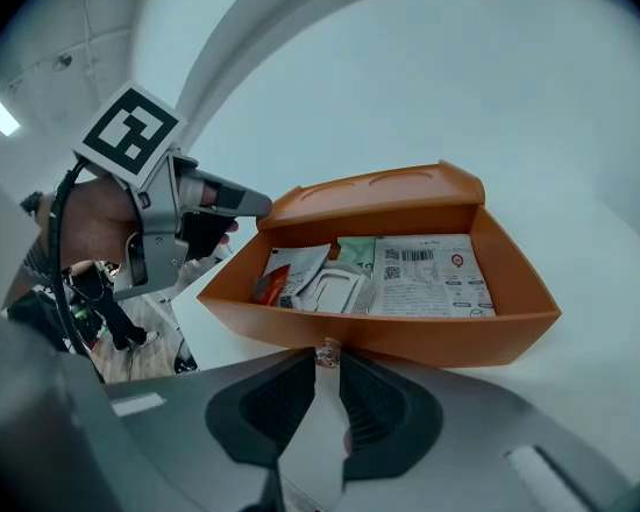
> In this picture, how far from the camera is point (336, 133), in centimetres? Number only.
51.1
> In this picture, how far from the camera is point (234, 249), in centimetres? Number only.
174.4
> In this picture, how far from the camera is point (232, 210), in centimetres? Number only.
15.4
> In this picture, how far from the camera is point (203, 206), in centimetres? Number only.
13.2
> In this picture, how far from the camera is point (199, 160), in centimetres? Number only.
114.7
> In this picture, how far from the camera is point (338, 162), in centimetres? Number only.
57.5
